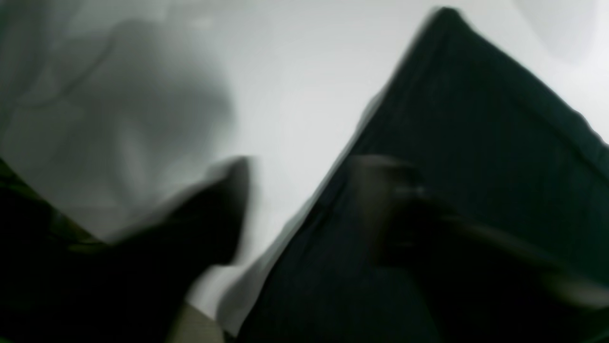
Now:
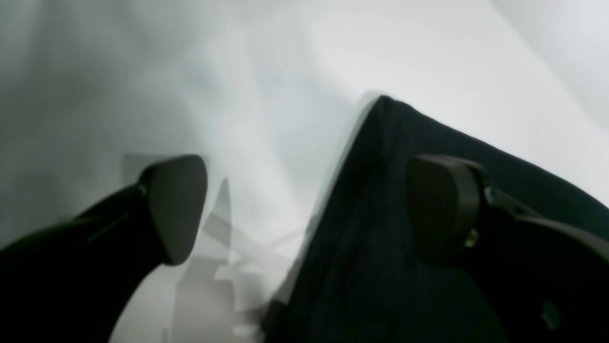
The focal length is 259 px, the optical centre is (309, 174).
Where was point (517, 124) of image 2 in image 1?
[510, 45]
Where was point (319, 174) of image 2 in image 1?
[404, 45]
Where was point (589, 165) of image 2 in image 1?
[545, 72]
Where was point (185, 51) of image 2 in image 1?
out of view
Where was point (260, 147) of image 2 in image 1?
[371, 23]
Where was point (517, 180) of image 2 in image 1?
[509, 72]
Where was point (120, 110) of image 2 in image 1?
out of view
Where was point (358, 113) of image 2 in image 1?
[428, 20]
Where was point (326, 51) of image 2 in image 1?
out of view
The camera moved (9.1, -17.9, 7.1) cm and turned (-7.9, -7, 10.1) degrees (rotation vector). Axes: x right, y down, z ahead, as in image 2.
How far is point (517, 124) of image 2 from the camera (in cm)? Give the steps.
Match in image 1: (510, 45)
Lens distortion: small
Without the rotation = (510, 45) rotated by (7.9, 7, -10.1) degrees = (555, -67)
Disparity in y = -67 − 124 = -191 px
Pixels from centre = -67 − 174 = -241 px
Depth = (focal length × move down − pixels from centre × move ahead) / disparity = (259 × (-17.9) − (-241) × 7.1) / (-191) = (-4636.1 − (-1711.1)) / (-191) = -2925 / (-191) = 15.3 cm
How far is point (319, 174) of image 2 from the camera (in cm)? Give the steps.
Match in image 1: (404, 45)
Lens distortion: small
Without the rotation = (404, 45) rotated by (7.9, 7, -10.1) degrees = (421, -32)
Disparity in y = -32 − 174 = -206 px
Pixels from centre = -32 − 174 = -206 px
Depth = (focal length × move down − pixels from centre × move ahead) / disparity = (259 × (-17.9) − (-206) × 7.1) / (-206) = (-4636.1 − (-1462.6)) / (-206) = -3173.5 / (-206) = 15.4 cm
